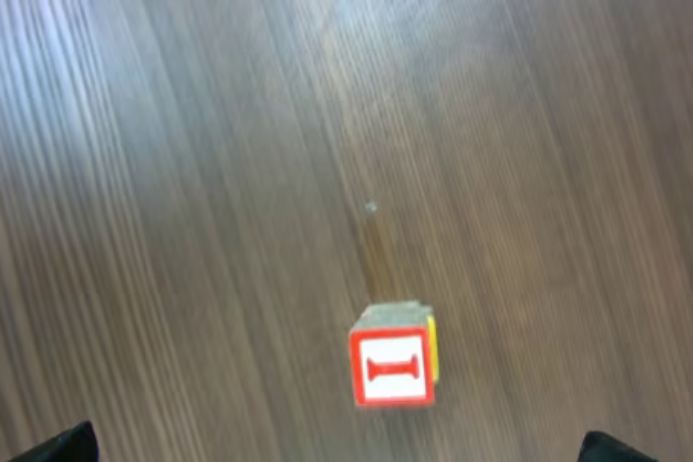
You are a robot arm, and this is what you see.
Before I do anything, I need to know how wide the red-framed square at (x=374, y=334) is.
=> 29mm
